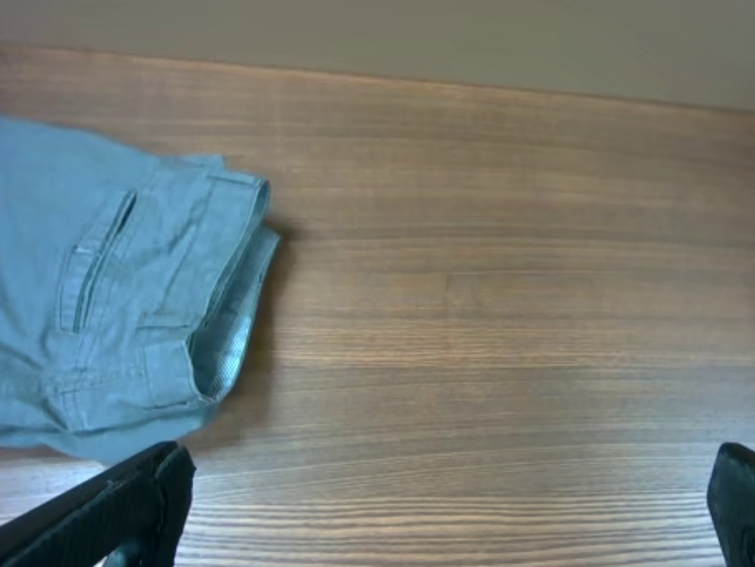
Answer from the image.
Distance from the end of the fingers to the grey cloth near (98, 250), please. (Unit: inches) Round it.
18
